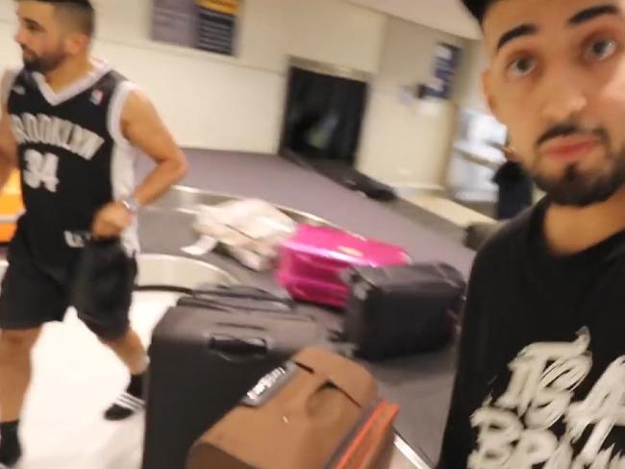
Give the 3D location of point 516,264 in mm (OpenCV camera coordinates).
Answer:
(259, 38, 885)

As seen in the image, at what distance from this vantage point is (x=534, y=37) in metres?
0.72

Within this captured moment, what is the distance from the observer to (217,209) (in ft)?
12.6

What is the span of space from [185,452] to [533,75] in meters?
1.38

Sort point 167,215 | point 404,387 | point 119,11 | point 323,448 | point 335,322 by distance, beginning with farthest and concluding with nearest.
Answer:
1. point 119,11
2. point 167,215
3. point 335,322
4. point 404,387
5. point 323,448

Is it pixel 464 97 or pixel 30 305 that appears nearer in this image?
pixel 30 305

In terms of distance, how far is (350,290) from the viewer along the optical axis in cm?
255

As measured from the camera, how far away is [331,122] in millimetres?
6555

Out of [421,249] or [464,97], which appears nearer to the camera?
[421,249]

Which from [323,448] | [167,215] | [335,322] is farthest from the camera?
[167,215]

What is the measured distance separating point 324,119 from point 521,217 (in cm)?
565

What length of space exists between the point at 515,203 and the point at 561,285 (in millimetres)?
3238

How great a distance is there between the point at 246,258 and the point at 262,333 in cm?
164

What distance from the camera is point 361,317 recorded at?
96.4 inches

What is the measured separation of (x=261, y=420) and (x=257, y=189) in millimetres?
3518

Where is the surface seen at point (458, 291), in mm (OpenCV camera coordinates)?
(541, 212, 2592)

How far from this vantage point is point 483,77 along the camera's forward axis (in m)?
0.88

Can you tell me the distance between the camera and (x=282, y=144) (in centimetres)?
622

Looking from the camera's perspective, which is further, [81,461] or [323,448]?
[81,461]

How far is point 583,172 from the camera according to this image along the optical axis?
0.68m

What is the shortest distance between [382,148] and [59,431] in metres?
5.46

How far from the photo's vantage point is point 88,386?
240 centimetres

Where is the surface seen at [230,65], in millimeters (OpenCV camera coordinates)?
(-671, -1378, 5699)
